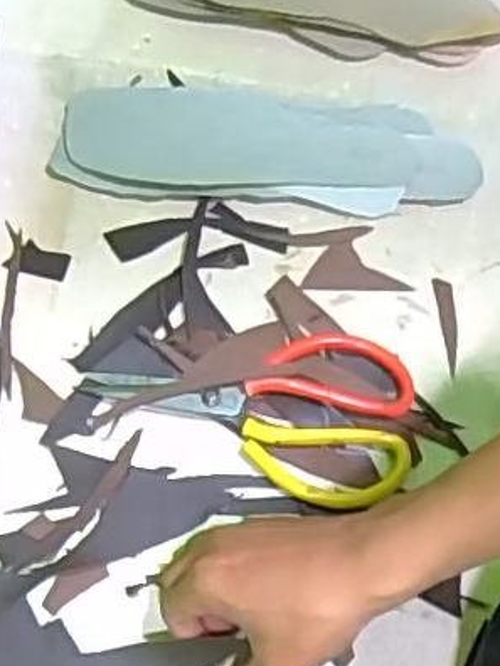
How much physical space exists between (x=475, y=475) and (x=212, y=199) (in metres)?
0.315

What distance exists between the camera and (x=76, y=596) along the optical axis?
1.765ft

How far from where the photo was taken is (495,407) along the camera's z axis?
62.3 centimetres

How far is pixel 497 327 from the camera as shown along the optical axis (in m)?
0.651

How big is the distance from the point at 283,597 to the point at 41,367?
23.8cm

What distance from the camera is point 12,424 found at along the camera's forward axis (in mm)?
586

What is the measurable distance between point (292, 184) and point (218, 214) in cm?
5.6

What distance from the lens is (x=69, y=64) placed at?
2.388 ft

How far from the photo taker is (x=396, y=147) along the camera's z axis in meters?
0.703

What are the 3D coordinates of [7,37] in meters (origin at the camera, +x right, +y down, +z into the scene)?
(-0.183, -0.219, 0.726)

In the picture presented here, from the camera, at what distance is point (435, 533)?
432 mm

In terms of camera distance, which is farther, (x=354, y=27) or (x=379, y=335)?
(x=354, y=27)

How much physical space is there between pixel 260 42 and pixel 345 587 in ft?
1.505

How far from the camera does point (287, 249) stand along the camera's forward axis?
2.186 feet

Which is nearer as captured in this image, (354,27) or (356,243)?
(356,243)

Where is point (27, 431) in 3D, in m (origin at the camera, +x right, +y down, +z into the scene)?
(-0.140, 0.062, 0.583)

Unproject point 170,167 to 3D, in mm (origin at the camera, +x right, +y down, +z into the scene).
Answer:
(-55, -112, 663)

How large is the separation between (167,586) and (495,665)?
178 mm

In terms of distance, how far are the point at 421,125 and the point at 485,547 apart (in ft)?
1.258

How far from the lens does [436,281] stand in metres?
0.666
